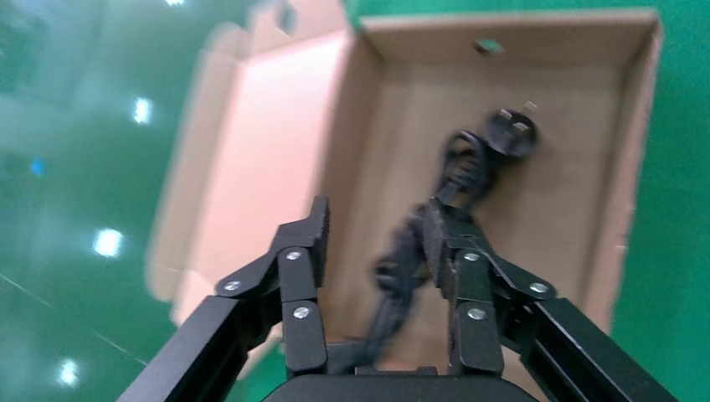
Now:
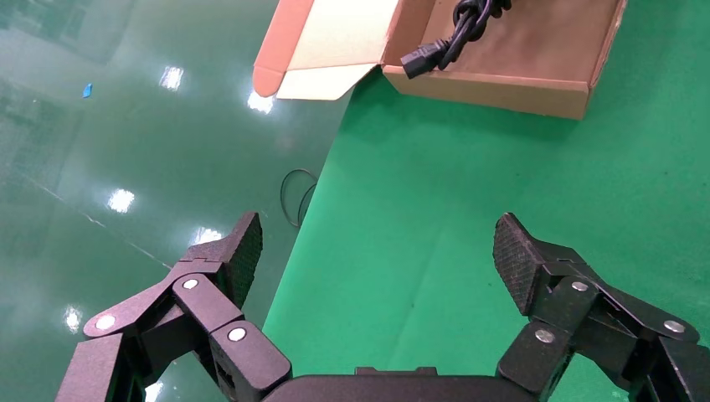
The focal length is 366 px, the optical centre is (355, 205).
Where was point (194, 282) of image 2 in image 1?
on the gripper
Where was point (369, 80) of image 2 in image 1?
hidden
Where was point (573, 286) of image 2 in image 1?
on the gripper
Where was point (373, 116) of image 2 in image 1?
hidden
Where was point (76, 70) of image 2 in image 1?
out of view
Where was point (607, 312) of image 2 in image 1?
on the gripper
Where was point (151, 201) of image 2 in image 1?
out of view
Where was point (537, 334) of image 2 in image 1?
on the gripper
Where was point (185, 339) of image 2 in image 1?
on the gripper
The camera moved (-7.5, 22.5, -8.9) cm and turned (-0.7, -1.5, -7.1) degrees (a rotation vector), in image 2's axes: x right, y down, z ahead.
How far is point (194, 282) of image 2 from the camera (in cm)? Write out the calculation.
Same point in image 1: it moves with the camera, so can't triangulate
Depth by eye ~ 10.5 cm
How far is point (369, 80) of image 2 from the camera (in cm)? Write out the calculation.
Same point in image 1: hidden, so can't triangulate
Depth by eye ~ 41.8 cm
